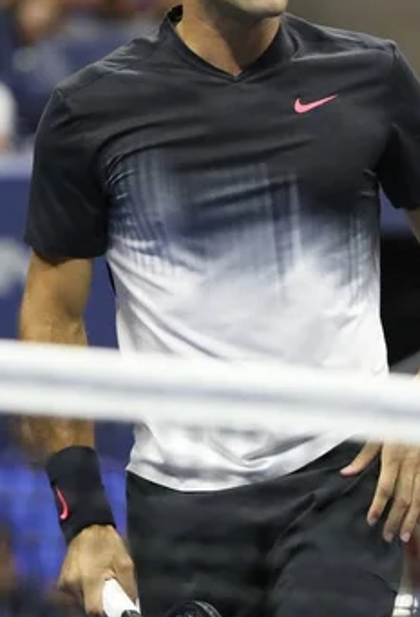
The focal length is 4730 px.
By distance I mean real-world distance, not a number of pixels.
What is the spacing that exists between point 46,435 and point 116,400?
90cm

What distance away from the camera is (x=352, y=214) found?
8.73 metres

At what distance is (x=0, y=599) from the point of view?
12.2 meters

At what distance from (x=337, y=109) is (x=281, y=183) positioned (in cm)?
17

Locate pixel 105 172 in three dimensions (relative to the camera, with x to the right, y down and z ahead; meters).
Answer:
(-0.19, -0.25, 8.73)

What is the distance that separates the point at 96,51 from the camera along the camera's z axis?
19.8 metres

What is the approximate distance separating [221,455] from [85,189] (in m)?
0.56

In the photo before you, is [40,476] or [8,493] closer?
[8,493]

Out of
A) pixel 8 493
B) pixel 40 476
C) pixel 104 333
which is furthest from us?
pixel 104 333

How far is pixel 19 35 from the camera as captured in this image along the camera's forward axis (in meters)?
20.6

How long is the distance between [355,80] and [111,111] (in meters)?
0.46

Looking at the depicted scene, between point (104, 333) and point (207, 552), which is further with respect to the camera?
point (104, 333)

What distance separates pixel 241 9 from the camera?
8513 millimetres

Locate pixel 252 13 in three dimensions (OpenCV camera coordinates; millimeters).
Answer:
(76, -530, 8489)

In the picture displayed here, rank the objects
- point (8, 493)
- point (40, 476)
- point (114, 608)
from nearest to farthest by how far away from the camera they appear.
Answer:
1. point (114, 608)
2. point (8, 493)
3. point (40, 476)

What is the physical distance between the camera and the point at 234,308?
8664 millimetres

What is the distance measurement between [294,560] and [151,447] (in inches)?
17.1

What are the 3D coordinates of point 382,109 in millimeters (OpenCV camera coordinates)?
(318, -367, 8707)

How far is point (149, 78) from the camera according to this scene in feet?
28.6

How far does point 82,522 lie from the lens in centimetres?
865

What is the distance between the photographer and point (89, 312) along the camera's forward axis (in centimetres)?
1658

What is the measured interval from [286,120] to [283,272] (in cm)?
28

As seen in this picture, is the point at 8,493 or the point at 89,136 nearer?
the point at 89,136
